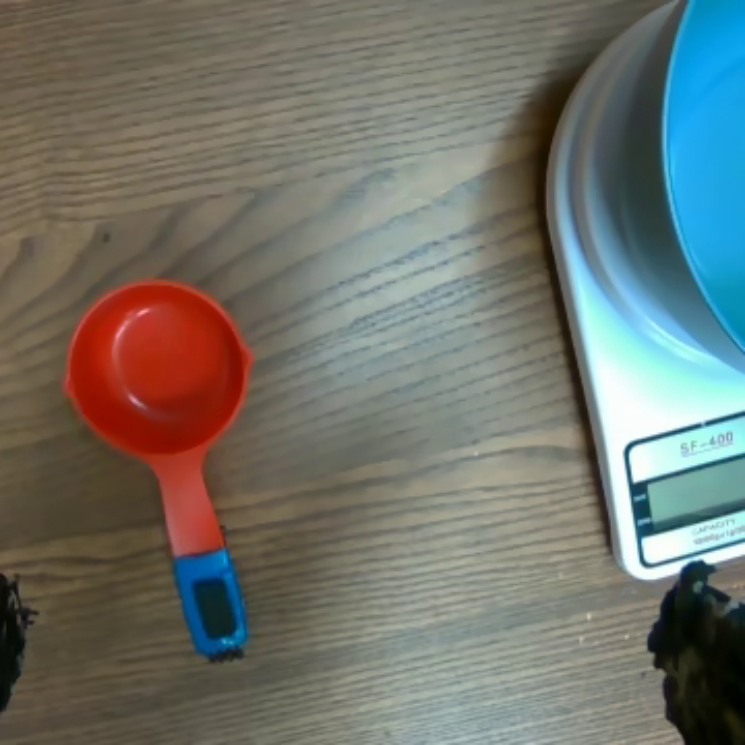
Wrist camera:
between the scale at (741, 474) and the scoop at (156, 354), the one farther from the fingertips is the scale.
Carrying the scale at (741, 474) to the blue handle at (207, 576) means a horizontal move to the left in the frame.
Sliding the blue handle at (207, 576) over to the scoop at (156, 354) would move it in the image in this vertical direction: up.
